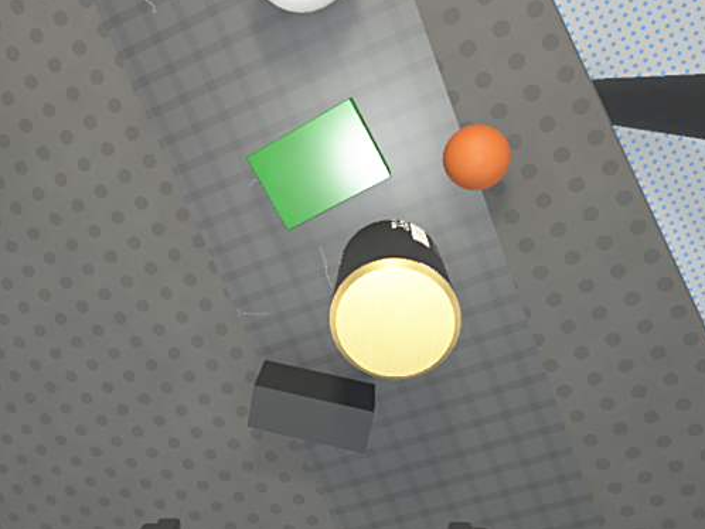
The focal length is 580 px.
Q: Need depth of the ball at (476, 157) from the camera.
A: ~14.7in.
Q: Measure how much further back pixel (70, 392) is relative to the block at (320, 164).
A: ~4.1in.
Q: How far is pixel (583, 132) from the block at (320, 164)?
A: ~7.1in.
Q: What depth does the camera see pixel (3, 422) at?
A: ~19.6in.
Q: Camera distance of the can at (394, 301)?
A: ~13.0in.
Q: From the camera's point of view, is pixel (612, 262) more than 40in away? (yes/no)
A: No.
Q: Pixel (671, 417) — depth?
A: ~18.4in.
